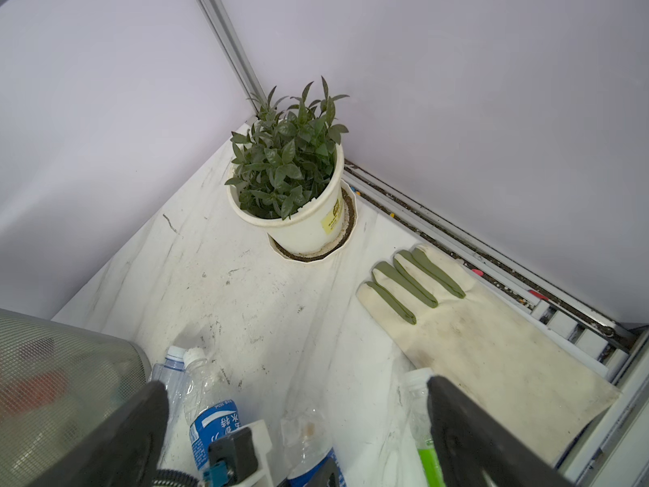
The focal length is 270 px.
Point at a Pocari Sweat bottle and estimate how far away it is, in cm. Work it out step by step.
Pixel: (307, 443)
Edge pixels: (284, 452), (332, 440)
Span in pixels = sqrt((332 - 284)^2 + (452 - 440)^2) = 49 px
Real span: about 6.6 cm
Distance = focal length * real span / span in pixels = 270 * 6.6 / 49 = 36.4 cm
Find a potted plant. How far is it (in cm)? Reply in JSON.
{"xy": [283, 183], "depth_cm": 31.6}
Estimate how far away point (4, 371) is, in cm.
28.2
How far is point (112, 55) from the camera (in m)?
0.453
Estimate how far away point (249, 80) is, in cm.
60.9
